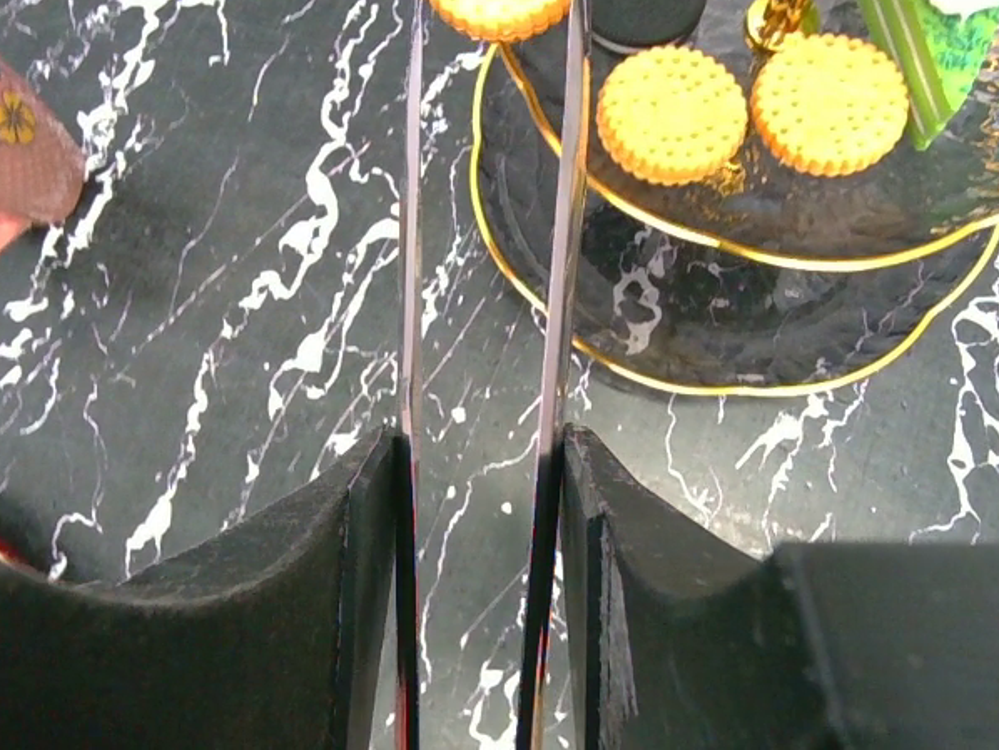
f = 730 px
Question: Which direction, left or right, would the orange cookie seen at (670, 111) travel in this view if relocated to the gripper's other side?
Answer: left

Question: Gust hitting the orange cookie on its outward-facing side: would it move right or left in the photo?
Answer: left

